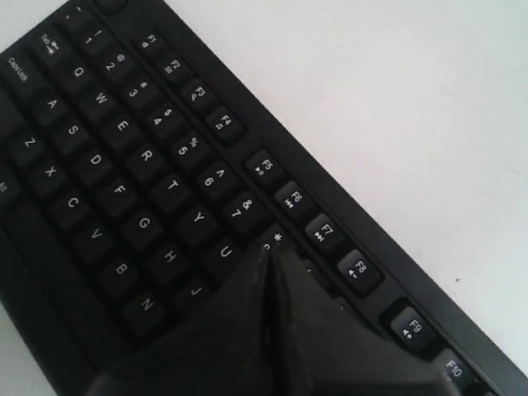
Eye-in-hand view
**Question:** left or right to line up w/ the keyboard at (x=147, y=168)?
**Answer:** Left.

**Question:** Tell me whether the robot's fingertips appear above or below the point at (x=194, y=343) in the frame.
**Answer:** Above.

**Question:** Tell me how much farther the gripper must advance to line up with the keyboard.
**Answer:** 72 mm.

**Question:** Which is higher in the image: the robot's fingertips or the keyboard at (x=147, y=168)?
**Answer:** The keyboard at (x=147, y=168).

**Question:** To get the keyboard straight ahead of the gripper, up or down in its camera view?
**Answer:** Up.

